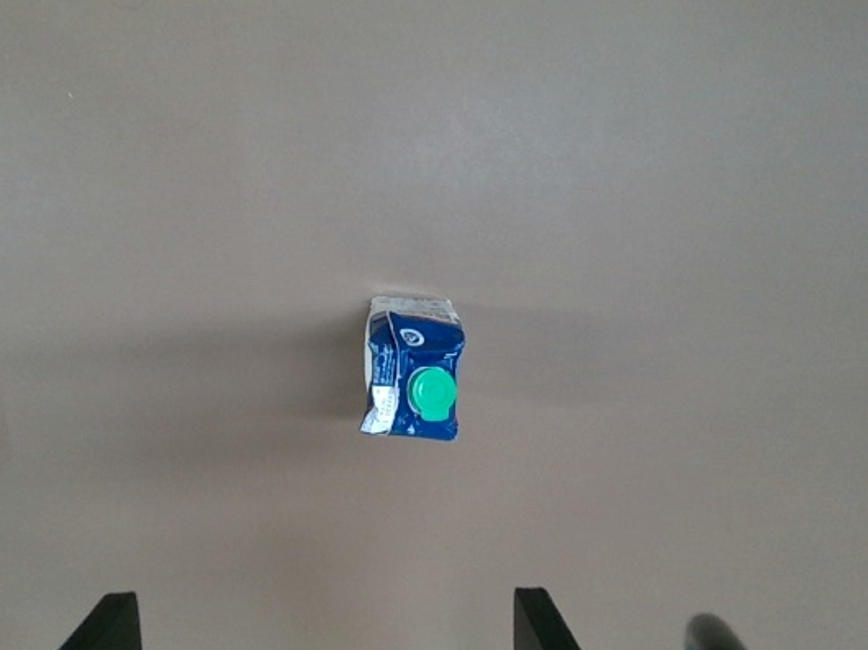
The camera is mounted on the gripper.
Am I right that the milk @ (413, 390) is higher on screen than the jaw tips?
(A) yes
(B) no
A
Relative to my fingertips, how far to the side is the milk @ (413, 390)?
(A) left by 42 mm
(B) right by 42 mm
B
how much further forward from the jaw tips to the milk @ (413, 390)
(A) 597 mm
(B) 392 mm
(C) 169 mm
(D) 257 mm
D
